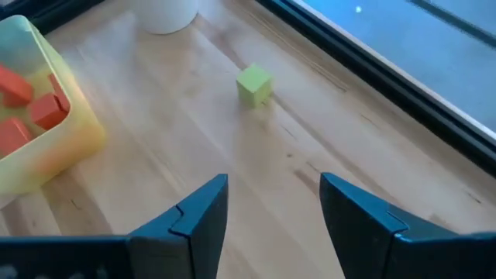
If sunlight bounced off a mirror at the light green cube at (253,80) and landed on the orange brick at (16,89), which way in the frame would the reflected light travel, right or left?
Left.

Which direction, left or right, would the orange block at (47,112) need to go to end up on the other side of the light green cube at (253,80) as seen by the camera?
Right.

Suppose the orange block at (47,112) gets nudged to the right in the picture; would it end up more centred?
Yes.

